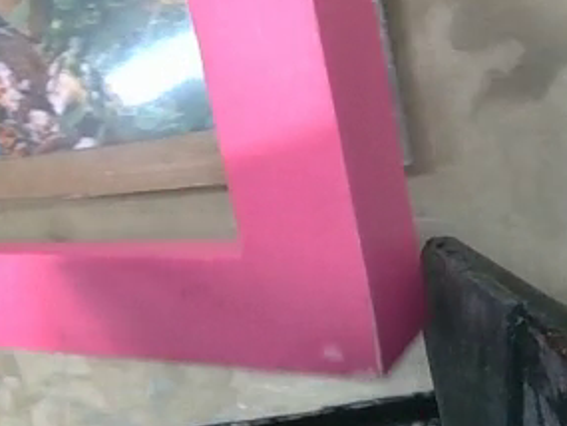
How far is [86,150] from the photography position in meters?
0.187

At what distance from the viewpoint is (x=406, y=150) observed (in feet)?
0.533

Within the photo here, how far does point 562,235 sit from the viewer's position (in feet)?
0.517

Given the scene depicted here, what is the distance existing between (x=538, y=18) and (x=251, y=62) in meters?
0.049

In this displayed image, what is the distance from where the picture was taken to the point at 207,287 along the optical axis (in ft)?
0.525

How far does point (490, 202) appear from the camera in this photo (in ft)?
0.526

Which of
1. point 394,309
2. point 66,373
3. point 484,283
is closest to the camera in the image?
point 484,283

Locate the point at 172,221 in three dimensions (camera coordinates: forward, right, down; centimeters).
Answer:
(18.5, -2.4, 0.2)

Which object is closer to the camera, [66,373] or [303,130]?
[303,130]

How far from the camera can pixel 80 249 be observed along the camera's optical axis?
17.9cm

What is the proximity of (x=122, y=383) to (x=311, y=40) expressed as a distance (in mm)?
118

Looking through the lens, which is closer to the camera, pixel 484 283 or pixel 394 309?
pixel 484 283

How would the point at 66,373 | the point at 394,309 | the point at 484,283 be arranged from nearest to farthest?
the point at 484,283 → the point at 394,309 → the point at 66,373

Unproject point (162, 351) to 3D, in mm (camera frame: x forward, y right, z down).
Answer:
(171, -24, 27)

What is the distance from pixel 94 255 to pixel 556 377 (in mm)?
102

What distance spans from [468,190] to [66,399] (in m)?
0.125

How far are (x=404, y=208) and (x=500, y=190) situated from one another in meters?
0.021

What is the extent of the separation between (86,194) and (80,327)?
1.22 inches

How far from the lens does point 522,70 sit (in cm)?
15.0

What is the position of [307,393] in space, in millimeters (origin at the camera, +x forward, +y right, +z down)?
(194, 5, 39)

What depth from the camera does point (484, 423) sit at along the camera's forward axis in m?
0.123

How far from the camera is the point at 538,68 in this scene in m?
0.149
